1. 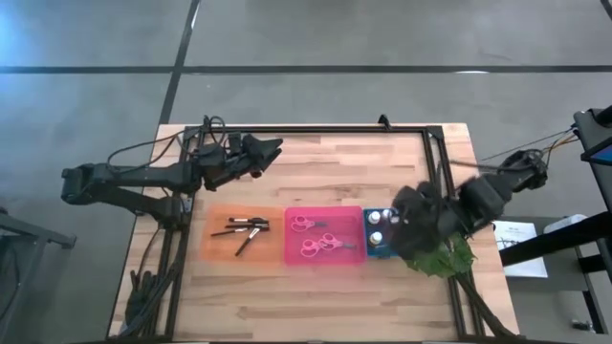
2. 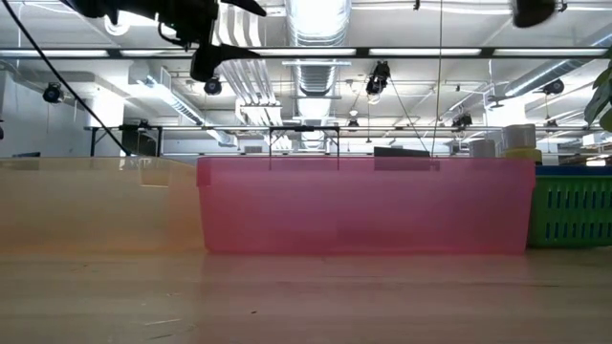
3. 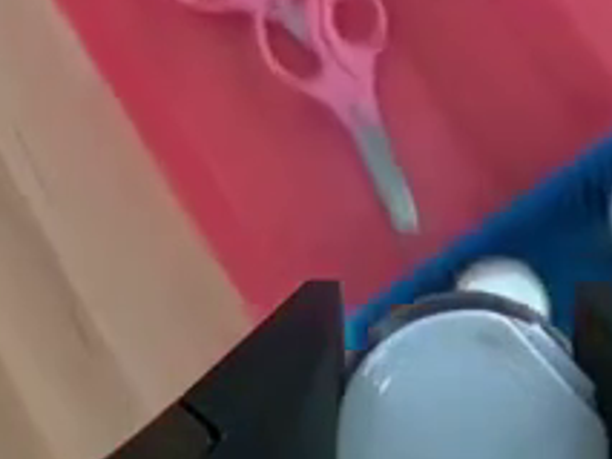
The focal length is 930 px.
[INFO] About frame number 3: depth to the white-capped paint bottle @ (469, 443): 9.5 cm.
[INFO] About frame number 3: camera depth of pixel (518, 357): 9.8 cm.
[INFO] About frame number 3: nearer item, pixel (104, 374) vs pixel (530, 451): Pixel (530, 451).
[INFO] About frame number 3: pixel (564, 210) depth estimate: 35.3 cm.
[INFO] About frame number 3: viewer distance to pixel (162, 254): 41.9 cm.
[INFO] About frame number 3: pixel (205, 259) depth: 41.5 cm.
